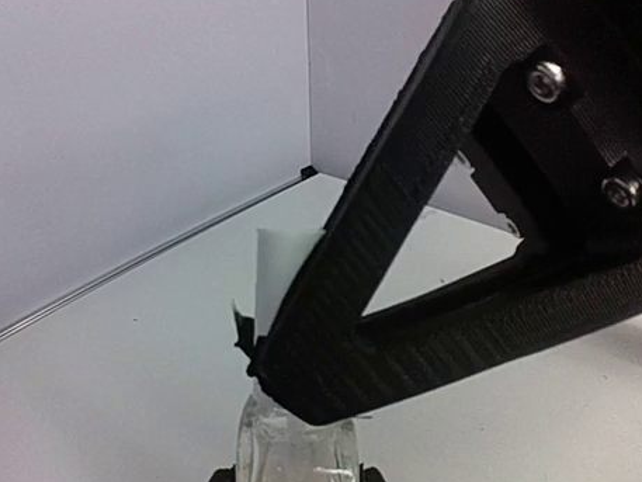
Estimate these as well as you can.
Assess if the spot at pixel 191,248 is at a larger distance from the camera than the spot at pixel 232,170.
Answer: No
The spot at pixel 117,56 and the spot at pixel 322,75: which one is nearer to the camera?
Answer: The spot at pixel 117,56
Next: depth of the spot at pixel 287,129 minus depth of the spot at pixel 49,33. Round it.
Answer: 39 cm
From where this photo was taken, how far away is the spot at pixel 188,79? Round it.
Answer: 66 cm
